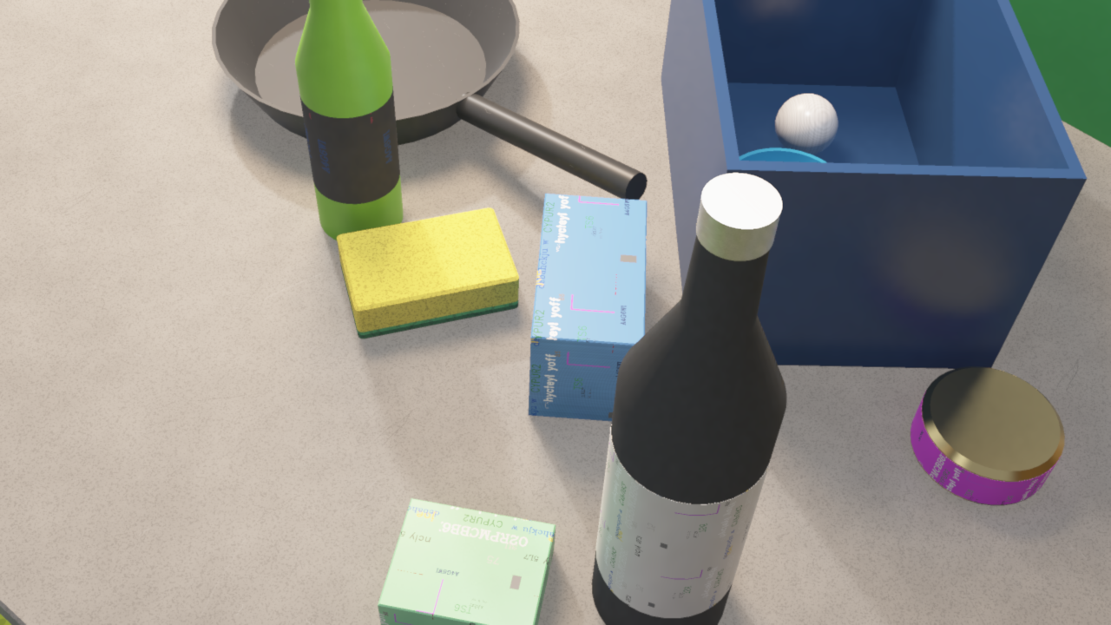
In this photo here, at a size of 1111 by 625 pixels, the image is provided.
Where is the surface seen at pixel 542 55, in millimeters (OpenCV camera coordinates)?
(-10, -215, 989)

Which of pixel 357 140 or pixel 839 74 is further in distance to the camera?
pixel 839 74

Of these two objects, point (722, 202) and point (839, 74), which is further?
point (839, 74)

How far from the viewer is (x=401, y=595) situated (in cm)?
63.0

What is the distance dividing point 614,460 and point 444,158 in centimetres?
41.1

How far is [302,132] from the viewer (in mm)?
895

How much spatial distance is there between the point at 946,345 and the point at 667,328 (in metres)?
0.338

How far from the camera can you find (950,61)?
0.848 m

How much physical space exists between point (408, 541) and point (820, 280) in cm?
28.9

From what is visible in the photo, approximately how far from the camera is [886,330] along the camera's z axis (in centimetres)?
75.3

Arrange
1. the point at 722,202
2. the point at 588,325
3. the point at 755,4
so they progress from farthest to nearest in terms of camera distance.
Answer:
1. the point at 755,4
2. the point at 588,325
3. the point at 722,202

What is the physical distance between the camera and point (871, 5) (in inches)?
35.98

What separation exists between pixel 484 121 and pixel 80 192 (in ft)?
0.978

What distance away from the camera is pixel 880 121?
3.095ft

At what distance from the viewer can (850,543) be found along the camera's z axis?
0.693m

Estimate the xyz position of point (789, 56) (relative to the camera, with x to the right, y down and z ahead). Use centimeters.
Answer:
(18.7, -20.5, 95.0)

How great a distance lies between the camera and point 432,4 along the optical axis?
101.8 centimetres
